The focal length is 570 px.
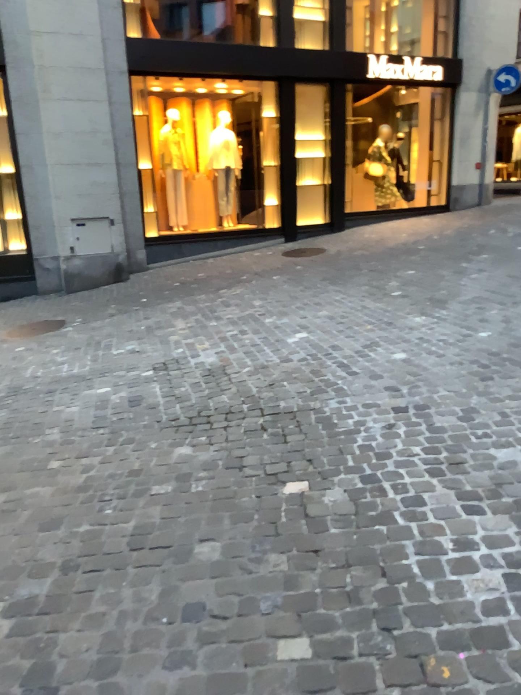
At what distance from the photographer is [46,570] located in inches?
82.5

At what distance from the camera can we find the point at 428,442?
2752mm

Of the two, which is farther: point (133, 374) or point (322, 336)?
point (322, 336)

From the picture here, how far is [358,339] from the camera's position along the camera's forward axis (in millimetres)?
4598

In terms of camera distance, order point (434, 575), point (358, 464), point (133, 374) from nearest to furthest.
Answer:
point (434, 575) → point (358, 464) → point (133, 374)

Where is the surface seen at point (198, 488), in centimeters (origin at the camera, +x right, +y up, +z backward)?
(-28, -67, -259)

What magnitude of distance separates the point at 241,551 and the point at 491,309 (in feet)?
11.7

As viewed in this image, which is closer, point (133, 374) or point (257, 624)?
point (257, 624)

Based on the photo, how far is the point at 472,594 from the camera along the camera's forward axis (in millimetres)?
1722

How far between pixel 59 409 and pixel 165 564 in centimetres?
218

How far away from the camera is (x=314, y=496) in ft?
7.89

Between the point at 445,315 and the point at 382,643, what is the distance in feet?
12.1

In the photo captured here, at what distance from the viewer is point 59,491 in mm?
2725

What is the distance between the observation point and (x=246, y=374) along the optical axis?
4.12 m

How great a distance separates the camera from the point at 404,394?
11.2 feet

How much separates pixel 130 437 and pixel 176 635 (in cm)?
171

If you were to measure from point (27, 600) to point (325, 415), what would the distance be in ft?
5.93

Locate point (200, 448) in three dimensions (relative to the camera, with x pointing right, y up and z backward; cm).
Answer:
(-31, -57, -303)

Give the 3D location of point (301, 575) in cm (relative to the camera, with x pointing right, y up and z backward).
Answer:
(14, -78, -190)

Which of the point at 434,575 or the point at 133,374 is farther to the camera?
the point at 133,374

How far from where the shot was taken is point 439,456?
8.54 feet

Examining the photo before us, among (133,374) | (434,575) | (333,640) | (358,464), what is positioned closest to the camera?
(333,640)

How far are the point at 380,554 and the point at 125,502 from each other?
45.6 inches
